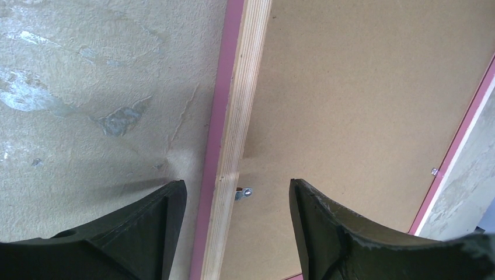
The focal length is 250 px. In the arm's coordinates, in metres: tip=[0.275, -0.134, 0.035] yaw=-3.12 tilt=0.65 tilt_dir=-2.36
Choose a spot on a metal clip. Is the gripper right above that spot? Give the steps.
Metal clip: pixel (243, 192)
Spot straight below the gripper: (231, 177)
Offset right in the image ≈ 0.014 m
Offset up in the image ≈ -0.023 m
Image right, in the arm's axes = (cos(yaw), sin(yaw)) = (cos(-3.12), sin(-3.12)) = (-1.000, -0.022)
Image up, in the arm's axes = (-sin(yaw), cos(yaw)) = (0.022, -1.000)
Move = offset right × image right + offset up × image up = 0.014 × (-1.000, -0.022) + (-0.023) × (0.022, -1.000) = (-0.015, 0.023) m
New position = tip + move = (0.275, -0.134) + (-0.015, 0.023) = (0.260, -0.111) m
Distance to move = √((-0.015)² + 0.023²) = 0.027 m
Lined up (within 0.02 m)? 0.027 ≥ 0.02, so no
